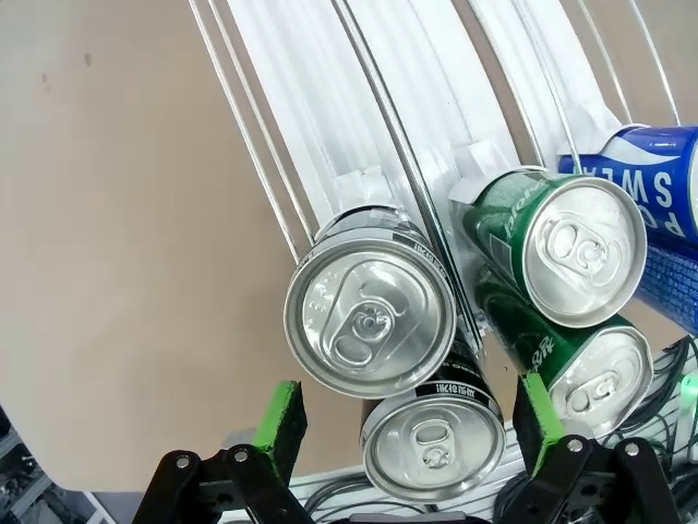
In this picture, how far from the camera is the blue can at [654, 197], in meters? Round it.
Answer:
About 0.13 m.
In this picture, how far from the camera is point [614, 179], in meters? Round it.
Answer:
About 0.16 m.
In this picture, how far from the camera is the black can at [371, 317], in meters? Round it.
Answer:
About 0.12 m.
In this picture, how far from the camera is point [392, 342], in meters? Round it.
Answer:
About 0.12 m.
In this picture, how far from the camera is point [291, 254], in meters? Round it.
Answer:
About 0.27 m.
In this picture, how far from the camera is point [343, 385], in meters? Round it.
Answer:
About 0.13 m.
